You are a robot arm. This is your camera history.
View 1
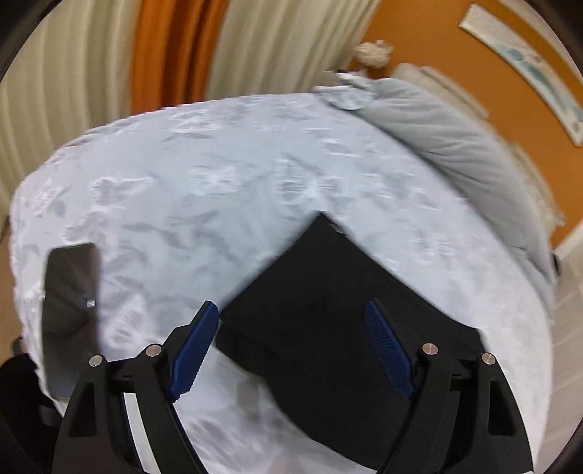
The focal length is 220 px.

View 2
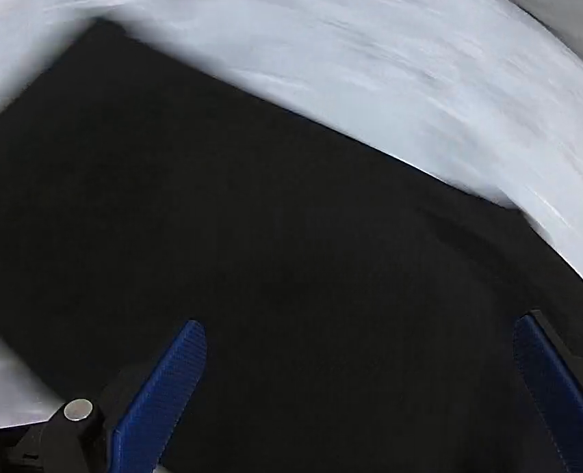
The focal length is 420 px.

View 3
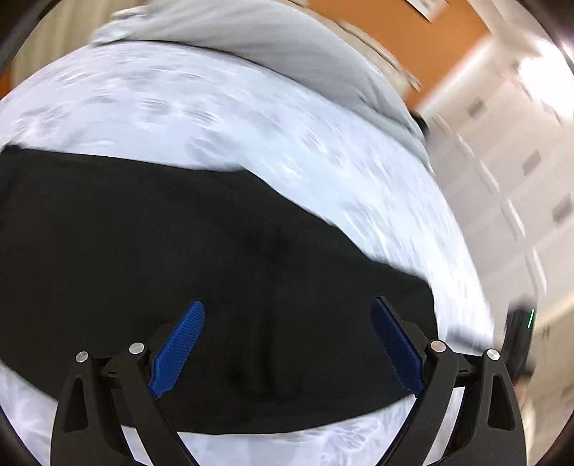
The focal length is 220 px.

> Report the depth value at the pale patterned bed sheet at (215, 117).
Somewhere near 28.8 centimeters.
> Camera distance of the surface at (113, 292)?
The camera is 11.4 centimeters from the surface at (113, 292).
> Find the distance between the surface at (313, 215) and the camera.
Around 26.2 centimeters.
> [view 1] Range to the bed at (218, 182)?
Somewhere near 27.1 centimeters.
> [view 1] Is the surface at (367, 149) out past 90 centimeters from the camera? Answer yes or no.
No
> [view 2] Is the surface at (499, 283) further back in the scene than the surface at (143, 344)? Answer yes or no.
Yes
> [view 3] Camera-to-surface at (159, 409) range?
It's roughly 3.9 centimeters from the lens.
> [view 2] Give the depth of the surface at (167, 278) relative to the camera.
Around 18.7 centimeters.
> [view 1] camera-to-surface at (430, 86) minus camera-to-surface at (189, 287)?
Roughly 87.4 centimeters farther from the camera.
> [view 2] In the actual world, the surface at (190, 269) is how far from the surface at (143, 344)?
Just about 4.1 centimeters.
